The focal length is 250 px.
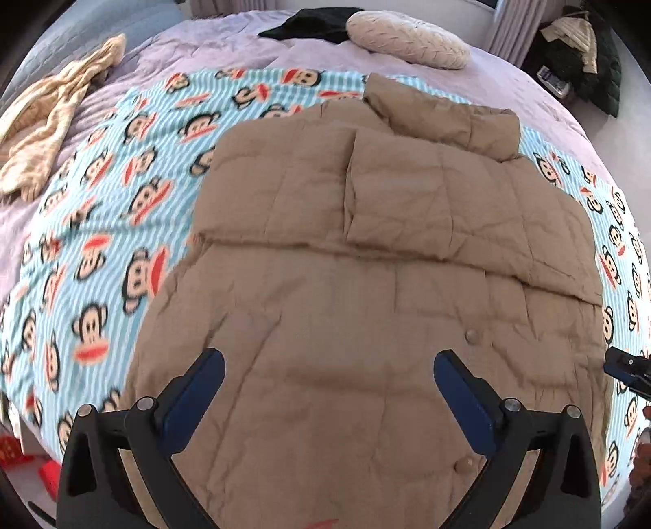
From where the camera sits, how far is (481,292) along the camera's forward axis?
0.19 meters

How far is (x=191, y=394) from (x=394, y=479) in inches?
5.55

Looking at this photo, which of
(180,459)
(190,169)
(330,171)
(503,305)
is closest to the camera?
(180,459)

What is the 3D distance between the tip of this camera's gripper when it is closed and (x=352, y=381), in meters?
0.04

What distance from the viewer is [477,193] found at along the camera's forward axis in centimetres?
21.1

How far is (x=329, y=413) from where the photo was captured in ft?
0.48

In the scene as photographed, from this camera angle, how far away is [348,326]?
0.577 ft

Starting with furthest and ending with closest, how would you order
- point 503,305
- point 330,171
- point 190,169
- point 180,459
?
point 190,169 → point 330,171 → point 503,305 → point 180,459

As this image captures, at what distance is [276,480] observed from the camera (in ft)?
0.41

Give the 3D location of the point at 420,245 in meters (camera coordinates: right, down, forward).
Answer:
(0.081, -0.028, 0.207)

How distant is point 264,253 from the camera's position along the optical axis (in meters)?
0.21

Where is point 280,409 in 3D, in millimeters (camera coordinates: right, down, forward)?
(-31, 87, 146)

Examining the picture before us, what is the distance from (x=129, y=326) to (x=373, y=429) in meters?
0.24

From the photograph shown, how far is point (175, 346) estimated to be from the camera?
0.16 metres

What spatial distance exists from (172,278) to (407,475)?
251 mm

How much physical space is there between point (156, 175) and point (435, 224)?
35.9 cm

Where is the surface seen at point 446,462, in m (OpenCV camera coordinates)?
(0.084, 0.131, 0.127)

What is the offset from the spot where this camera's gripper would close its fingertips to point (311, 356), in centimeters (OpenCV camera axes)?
(-1.1, 1.9, 3.3)

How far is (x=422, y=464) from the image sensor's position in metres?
0.13

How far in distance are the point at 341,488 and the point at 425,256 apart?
0.642 feet

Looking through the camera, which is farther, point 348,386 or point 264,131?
point 264,131

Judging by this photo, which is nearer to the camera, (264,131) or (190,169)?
(264,131)

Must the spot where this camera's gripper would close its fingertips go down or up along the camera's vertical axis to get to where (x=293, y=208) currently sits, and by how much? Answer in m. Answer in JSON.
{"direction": "up", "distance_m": 0.096}

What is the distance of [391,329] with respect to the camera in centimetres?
17.5

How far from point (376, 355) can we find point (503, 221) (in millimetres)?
184

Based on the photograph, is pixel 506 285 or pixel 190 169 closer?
pixel 506 285

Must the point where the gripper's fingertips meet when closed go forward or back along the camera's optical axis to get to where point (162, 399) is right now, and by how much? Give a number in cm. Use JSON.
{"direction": "back", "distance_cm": 6.8}
